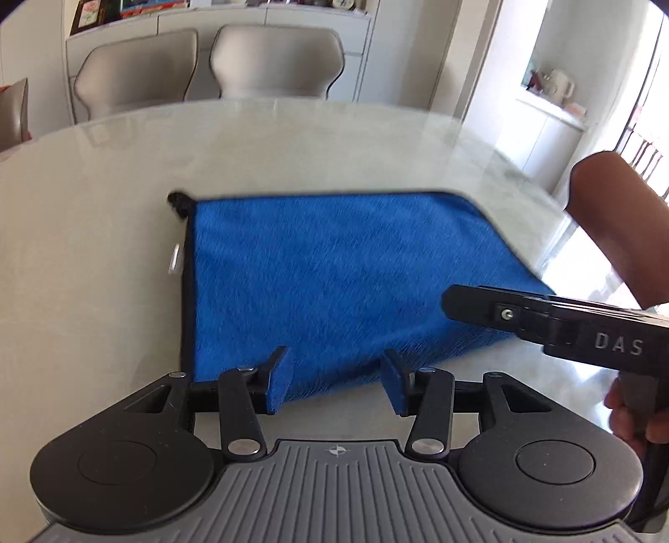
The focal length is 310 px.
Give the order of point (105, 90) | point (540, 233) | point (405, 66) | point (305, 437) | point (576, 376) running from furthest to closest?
point (405, 66) → point (105, 90) → point (540, 233) → point (576, 376) → point (305, 437)

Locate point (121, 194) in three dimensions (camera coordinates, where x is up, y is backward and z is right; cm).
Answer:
(9.1, -25.7, -22.3)

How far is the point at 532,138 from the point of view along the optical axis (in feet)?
4.76

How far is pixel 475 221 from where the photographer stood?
11.61 inches

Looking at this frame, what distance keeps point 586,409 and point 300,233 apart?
0.908 feet

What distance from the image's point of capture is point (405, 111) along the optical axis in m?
0.57

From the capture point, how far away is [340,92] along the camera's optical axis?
1.18m

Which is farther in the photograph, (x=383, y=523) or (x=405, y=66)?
(x=405, y=66)

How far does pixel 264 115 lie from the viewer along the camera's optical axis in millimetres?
431

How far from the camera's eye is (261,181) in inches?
11.78

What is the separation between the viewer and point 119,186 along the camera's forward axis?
0.875 ft

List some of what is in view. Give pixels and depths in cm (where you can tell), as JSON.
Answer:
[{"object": "small white tag", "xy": [174, 259], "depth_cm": 21.4}, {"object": "blue towel", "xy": [334, 275], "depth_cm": 21.5}, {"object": "pale marble table", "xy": [104, 217], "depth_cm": 23.2}, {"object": "white sideboard", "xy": [272, 16]}]

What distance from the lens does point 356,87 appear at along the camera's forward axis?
3.853 ft

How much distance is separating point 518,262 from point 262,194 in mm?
255

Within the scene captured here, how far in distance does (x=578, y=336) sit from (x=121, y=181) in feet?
1.32

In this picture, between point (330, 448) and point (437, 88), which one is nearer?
point (330, 448)

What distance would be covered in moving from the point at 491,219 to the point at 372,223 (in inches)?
6.53

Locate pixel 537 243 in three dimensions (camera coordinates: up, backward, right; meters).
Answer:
(0.047, -0.320, 0.240)
